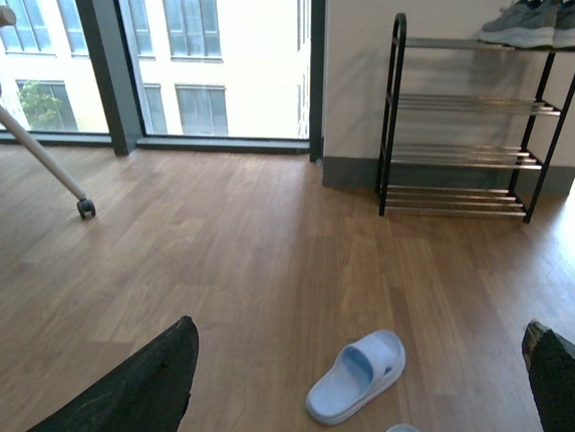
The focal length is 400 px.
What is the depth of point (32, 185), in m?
1.44
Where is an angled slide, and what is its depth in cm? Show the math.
Location: (368, 366)
Edges: (338, 355), (371, 398)
Apparent span = sqrt((371 - 338)**2 + (398 - 355)**2) = 54 px
Real span ~ 9.5 cm
Depth = focal length * real span / apparent span = 400 * 9.5 / 54 = 70.4 cm
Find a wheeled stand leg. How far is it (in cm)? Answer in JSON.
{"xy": [85, 206], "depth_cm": 122.1}
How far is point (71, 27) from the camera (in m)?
1.68
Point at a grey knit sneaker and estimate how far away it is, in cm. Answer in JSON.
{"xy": [525, 25], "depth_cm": 100.3}
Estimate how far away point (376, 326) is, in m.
0.81
